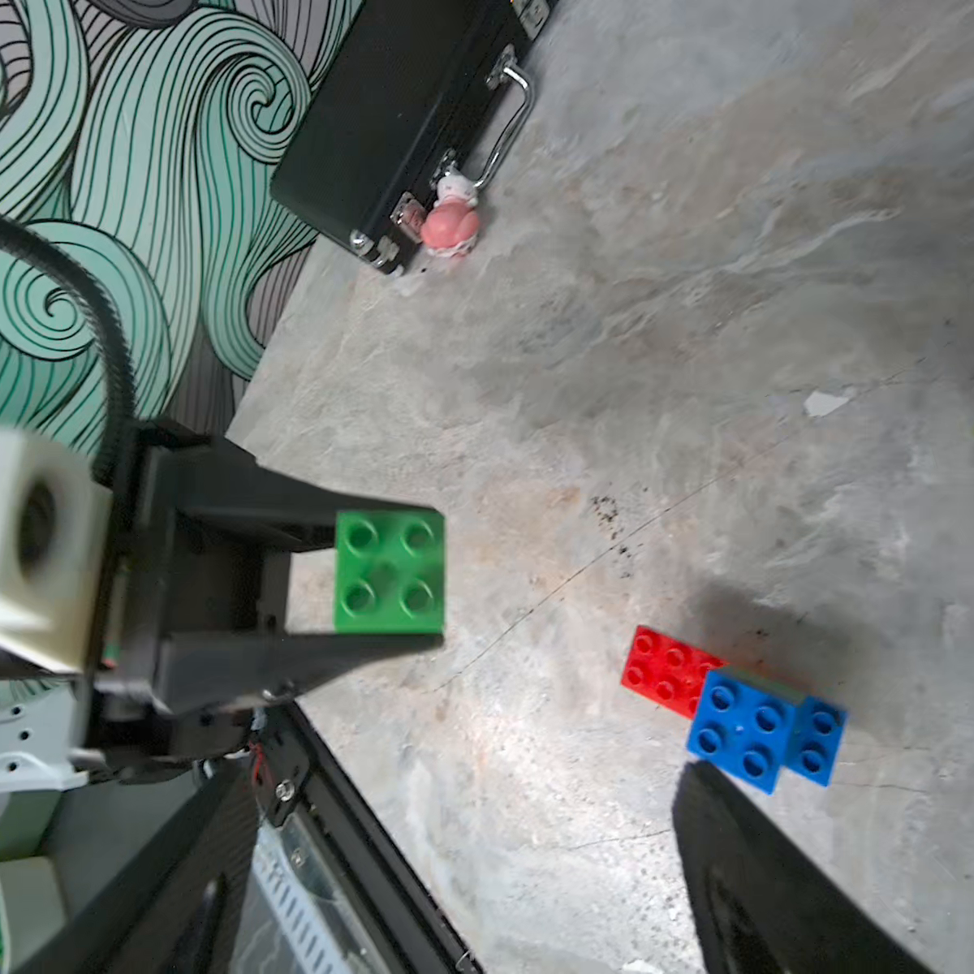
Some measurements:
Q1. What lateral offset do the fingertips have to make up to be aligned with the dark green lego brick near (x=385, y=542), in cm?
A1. 2.0 cm left

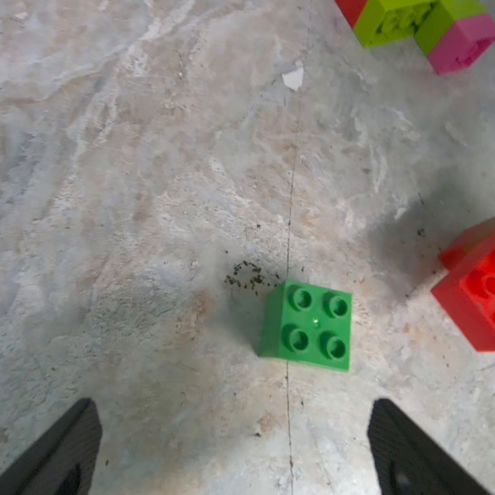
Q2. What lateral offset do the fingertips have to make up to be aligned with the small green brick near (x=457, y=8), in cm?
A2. 16.3 cm right

